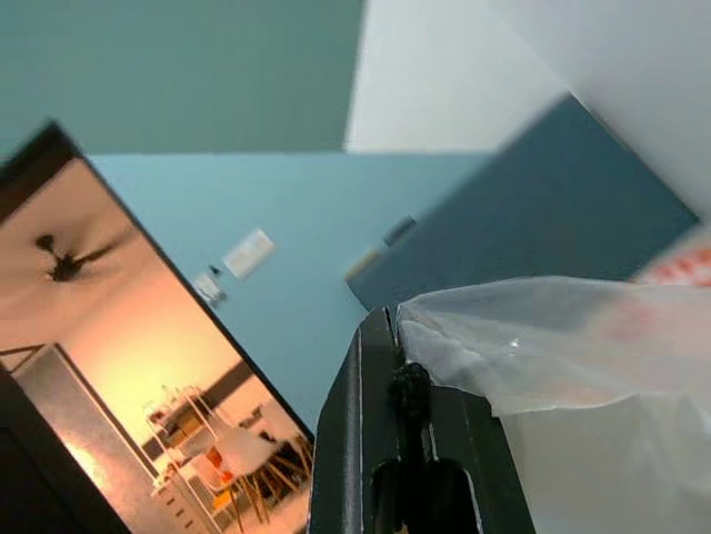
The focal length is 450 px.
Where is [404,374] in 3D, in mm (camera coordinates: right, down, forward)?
(8, 19, 78)

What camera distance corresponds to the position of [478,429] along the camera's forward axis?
0.234ft

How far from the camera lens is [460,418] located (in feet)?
0.236

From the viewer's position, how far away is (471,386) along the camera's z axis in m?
0.084

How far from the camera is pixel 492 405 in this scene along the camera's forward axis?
3.22 inches

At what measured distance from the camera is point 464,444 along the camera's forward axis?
6.8 centimetres

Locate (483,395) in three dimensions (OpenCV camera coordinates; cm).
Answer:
(2.3, 2.4, 8.3)

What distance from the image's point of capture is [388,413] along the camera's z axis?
74 millimetres

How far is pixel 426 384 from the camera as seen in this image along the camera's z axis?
76 millimetres

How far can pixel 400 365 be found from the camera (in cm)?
8.3

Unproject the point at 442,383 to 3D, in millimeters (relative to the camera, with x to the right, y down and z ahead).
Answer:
(16, 23, 85)

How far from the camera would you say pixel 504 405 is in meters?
0.082

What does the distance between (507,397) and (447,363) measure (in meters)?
0.012
